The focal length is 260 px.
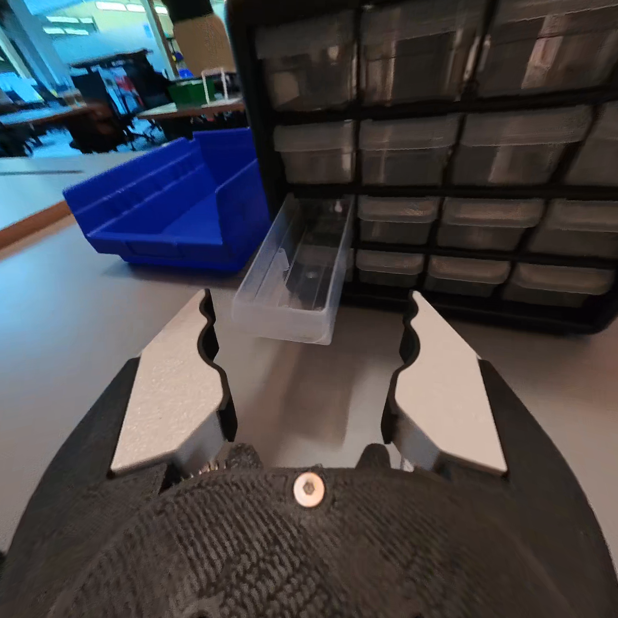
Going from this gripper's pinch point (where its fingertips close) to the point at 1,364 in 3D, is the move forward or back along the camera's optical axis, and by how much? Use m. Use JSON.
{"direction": "forward", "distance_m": 0.104}

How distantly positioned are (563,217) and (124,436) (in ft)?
0.78

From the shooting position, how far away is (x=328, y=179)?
7.69 inches

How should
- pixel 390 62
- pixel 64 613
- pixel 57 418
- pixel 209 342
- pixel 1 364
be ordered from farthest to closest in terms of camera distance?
pixel 1 364, pixel 57 418, pixel 390 62, pixel 209 342, pixel 64 613

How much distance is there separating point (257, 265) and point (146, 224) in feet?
1.09

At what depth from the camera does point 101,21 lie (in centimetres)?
445.3

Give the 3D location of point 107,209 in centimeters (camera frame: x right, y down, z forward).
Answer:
(-27.0, -13.4, 34.7)

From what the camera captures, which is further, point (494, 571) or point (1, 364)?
point (1, 364)

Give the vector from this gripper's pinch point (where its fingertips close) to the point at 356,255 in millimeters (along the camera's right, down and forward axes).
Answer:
(42, -32, 75)

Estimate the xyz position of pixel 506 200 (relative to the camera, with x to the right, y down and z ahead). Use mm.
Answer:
(127, -70, 167)

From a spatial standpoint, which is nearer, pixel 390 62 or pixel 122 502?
pixel 122 502

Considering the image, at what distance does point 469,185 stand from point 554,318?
0.13 m

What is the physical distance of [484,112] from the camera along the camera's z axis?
14.2 cm

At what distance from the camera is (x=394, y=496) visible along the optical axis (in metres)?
0.05

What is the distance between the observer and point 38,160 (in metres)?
0.87

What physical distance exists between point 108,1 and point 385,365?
7.58m

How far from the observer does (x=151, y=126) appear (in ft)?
15.10

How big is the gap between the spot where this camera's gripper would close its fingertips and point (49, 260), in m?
0.48

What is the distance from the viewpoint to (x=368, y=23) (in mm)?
127

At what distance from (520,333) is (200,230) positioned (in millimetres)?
432

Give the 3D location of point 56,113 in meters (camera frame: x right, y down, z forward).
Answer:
(-2.265, -1.754, 2.325)

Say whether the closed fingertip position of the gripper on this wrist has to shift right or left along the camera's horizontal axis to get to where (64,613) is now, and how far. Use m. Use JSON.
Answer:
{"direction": "left", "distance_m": 0.035}

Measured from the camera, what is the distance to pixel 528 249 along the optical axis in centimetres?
18.5

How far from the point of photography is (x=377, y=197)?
19.0 centimetres

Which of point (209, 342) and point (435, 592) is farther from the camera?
point (209, 342)

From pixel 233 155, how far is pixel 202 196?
0.10 metres

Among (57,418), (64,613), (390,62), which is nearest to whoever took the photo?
(64,613)
